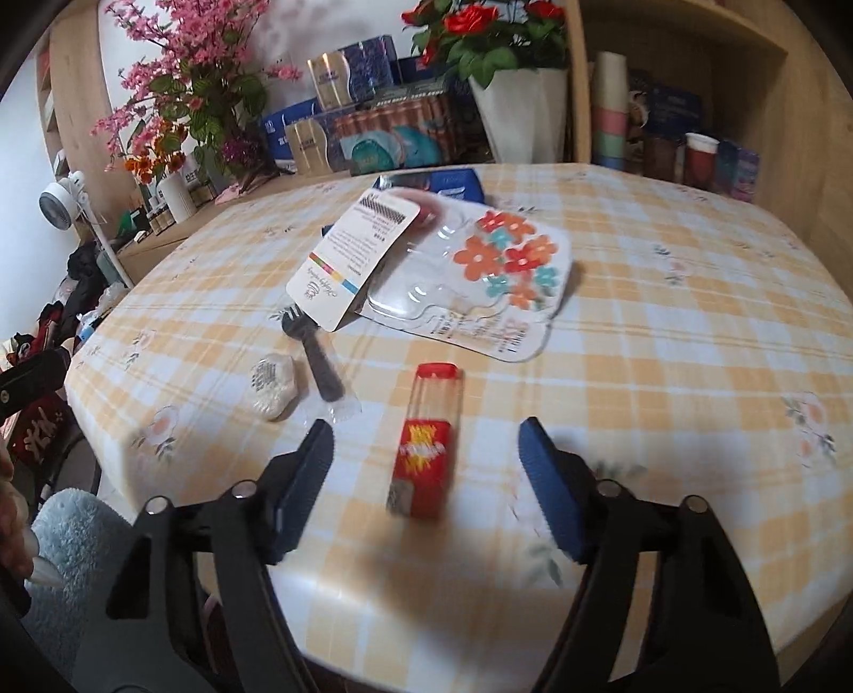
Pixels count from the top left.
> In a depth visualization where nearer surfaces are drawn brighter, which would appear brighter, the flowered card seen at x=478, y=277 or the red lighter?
The red lighter.
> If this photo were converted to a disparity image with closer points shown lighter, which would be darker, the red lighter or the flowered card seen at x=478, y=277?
The flowered card.
